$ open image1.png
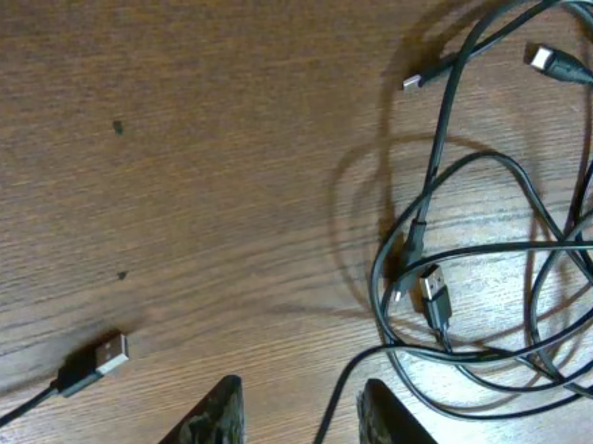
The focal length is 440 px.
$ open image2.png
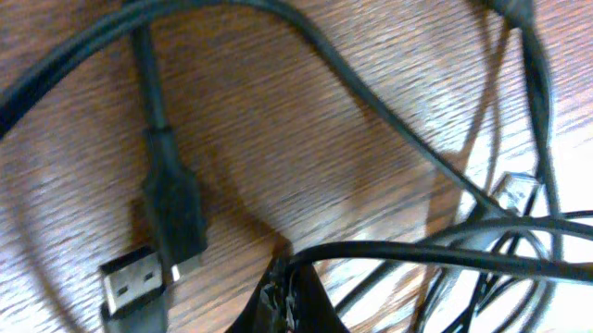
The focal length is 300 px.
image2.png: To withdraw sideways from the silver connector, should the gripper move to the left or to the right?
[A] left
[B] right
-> B
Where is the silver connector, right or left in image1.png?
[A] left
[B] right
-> A
